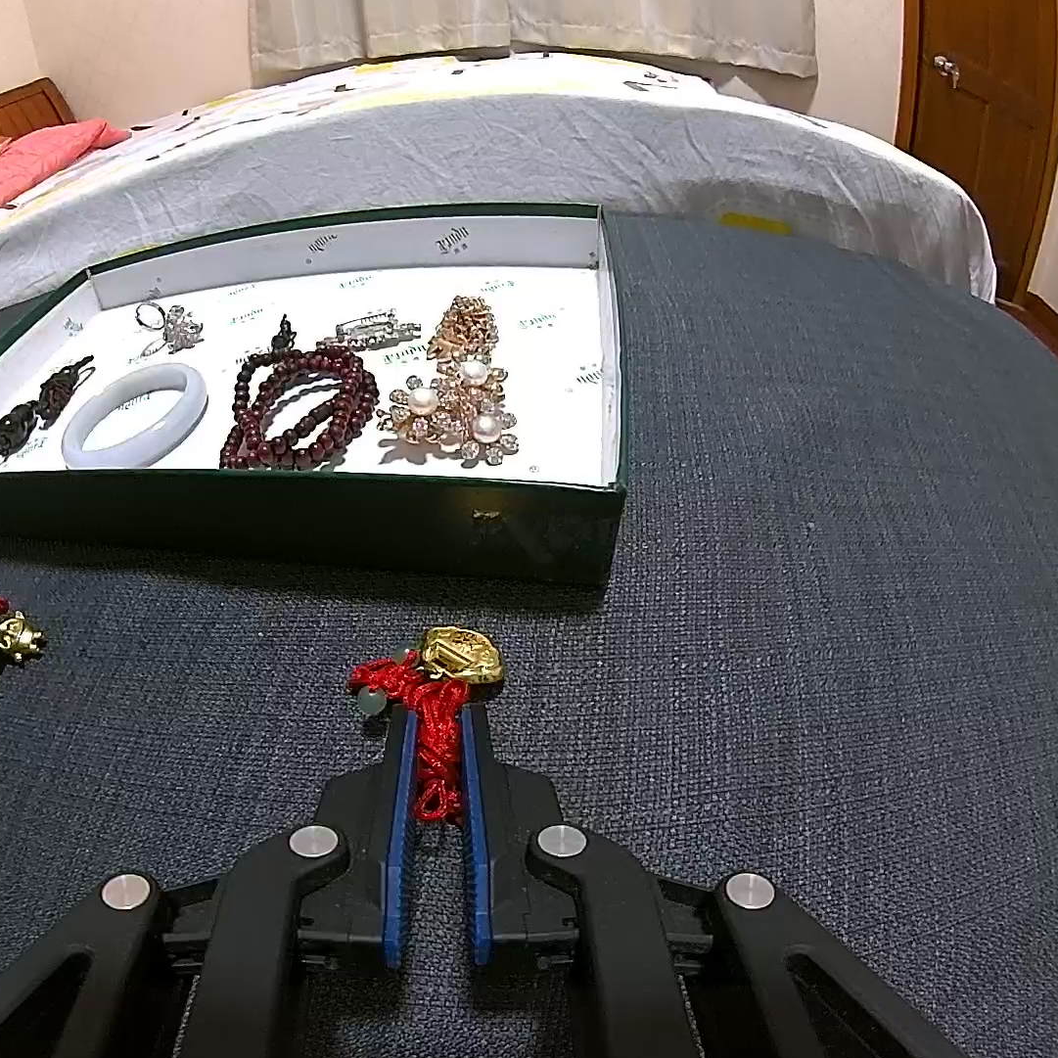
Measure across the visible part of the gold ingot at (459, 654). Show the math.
Physical size ~ 2.0 cm
Endpoints: (419, 647), (504, 663)
Size in pixels = sqrt((504 - 419)**2 + (663 - 647)**2) = 86 px
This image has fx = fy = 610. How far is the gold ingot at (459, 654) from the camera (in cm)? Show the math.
Depth = focal length * physical size / size in pixels = 610 * 2.0 / 86 = 14.2 cm
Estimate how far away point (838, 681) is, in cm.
12.5
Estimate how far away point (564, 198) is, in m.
0.411
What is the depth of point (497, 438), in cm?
18.1
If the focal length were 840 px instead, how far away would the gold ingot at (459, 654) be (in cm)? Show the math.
Depth = focal length * physical size / size in pixels = 840 * 2.0 / 86 = 19.5 cm
